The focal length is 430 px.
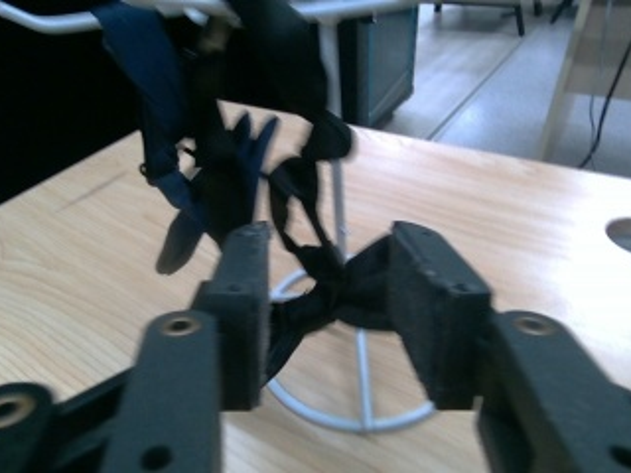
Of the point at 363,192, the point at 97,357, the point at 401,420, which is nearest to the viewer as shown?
the point at 401,420

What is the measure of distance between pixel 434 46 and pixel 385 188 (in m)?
2.730

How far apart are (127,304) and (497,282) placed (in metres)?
0.270

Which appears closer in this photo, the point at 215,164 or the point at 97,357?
the point at 215,164

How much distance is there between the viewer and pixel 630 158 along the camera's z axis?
1588mm

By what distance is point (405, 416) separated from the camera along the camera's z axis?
23.2 cm

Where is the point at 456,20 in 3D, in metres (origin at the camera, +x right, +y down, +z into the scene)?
(1.031, -1.586, 3.175)

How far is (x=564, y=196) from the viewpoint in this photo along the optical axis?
1.248ft

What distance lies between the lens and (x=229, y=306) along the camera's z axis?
7.3cm

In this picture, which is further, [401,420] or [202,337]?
[401,420]

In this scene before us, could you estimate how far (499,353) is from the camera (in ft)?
0.230

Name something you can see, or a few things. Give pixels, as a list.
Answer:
- dark blue tie (215, 188)

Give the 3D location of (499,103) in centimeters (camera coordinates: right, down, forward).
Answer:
(85.9, -62.3, 203.6)

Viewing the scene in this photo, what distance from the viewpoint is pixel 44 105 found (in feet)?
3.227

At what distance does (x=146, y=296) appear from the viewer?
0.319 metres

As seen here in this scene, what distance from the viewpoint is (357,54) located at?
1419 millimetres

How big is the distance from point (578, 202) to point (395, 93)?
1.642 meters

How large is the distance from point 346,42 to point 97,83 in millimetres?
772
